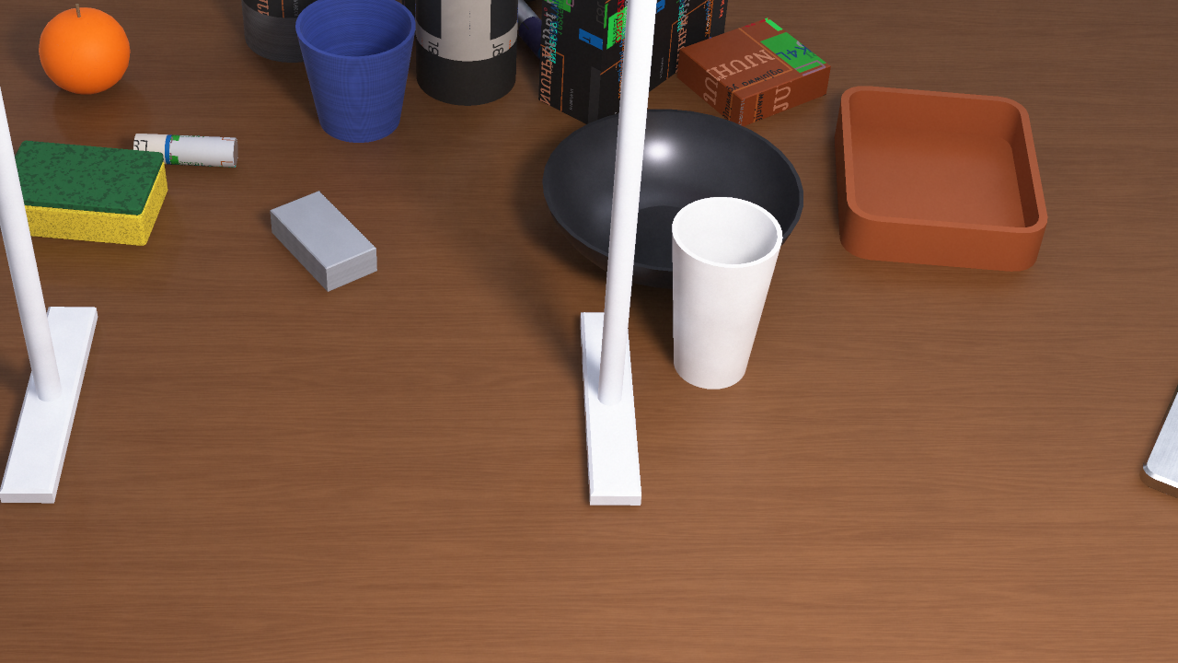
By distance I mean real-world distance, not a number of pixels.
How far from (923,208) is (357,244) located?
40.2 cm

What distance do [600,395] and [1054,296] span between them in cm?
33.6

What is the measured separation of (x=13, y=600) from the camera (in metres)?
1.003

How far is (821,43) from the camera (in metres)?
1.449

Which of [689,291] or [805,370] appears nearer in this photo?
[689,291]

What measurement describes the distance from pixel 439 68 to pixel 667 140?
18.4 cm

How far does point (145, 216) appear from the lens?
3.999ft

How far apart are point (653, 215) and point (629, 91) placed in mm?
313

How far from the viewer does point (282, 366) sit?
1.149 meters

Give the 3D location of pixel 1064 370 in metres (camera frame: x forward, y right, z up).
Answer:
(1.183, 0.308, -0.025)

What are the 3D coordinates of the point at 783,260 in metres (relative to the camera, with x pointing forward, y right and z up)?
(1.250, 0.133, 0.049)

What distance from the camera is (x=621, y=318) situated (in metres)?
1.072

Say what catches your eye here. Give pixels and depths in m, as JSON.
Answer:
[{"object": "tray", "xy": [938, 179], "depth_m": 1.321}, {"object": "bowl", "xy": [668, 183], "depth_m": 1.291}]

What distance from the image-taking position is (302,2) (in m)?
1.359

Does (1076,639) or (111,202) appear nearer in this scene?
(1076,639)

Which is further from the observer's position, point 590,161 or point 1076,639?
point 590,161

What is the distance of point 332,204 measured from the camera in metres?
1.237

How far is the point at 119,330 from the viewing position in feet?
3.826
